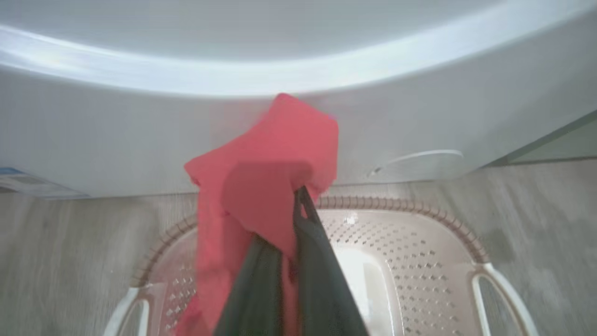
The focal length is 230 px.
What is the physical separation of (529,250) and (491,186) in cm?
11.5

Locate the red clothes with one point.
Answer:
(274, 154)

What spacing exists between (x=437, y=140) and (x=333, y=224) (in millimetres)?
132

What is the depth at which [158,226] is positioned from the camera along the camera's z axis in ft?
1.080

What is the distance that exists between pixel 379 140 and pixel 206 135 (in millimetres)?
144

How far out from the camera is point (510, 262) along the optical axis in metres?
0.348

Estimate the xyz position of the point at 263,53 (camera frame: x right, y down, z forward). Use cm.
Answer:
(-1.8, -6.0, 12.9)

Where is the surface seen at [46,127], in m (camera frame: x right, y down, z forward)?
(-0.171, -0.022, 0.150)

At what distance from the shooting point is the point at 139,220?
1.085ft

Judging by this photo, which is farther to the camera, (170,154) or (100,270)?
(100,270)

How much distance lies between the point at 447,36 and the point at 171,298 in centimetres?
29.7

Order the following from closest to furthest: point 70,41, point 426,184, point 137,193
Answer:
point 70,41 < point 137,193 < point 426,184

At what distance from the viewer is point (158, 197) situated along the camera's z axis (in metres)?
0.343

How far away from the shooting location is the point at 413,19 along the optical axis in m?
0.113

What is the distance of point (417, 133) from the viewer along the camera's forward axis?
0.639ft

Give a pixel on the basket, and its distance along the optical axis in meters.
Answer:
(397, 204), 0.215 meters

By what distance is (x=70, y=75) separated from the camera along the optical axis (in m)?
0.118

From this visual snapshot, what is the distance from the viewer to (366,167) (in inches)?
10.75

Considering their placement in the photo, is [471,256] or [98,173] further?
[98,173]
